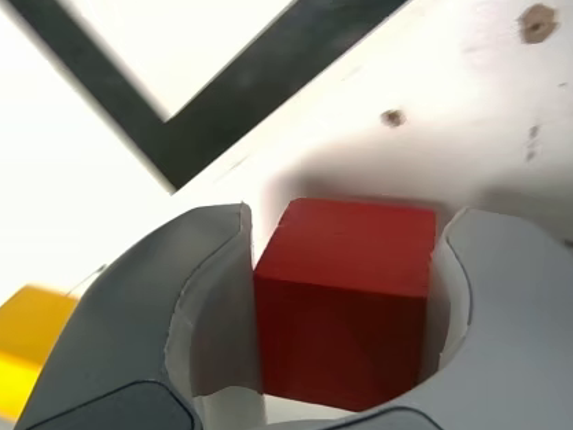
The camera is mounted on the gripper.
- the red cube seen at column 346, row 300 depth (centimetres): 11.5
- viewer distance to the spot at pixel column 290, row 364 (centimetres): 12.5
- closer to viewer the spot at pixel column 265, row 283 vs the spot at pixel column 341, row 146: spot at pixel column 265, row 283
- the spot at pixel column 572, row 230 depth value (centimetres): 14.9
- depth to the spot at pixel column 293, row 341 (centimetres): 12.2
